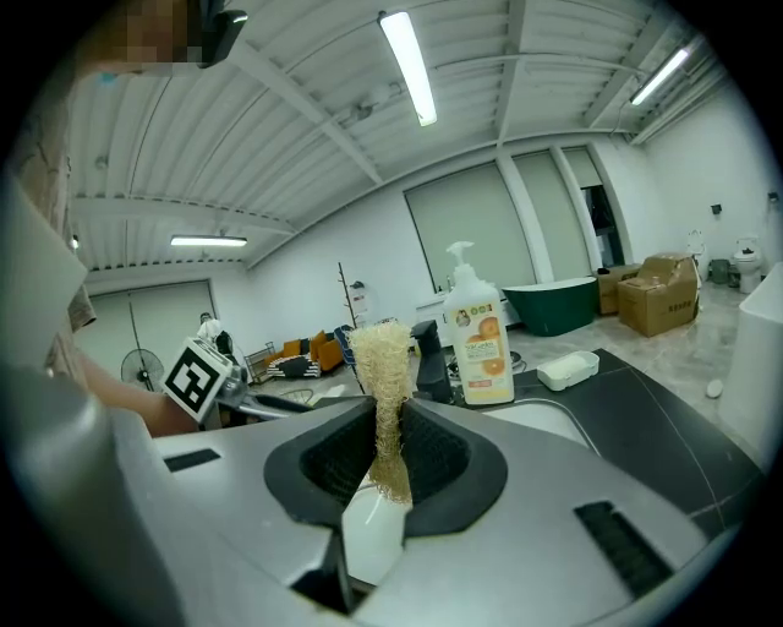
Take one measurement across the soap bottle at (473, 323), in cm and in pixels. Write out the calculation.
True size ≈ 9.4 cm
Opposite edges: (449, 329), (503, 317)
Size in pixels = √((503 - 449)² + (329 - 317)²) = 55 px
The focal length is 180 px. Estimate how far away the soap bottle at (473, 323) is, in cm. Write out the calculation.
Depth = focal length × true size / size in pixels = 180 × 9.4 / 55 = 30.8 cm
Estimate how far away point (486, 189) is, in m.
2.495
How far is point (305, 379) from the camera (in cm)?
294.9
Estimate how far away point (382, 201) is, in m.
2.949
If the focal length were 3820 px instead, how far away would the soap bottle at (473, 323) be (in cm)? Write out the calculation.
Depth = focal length × true size / size in pixels = 3820 × 9.4 / 55 = 652.9 cm
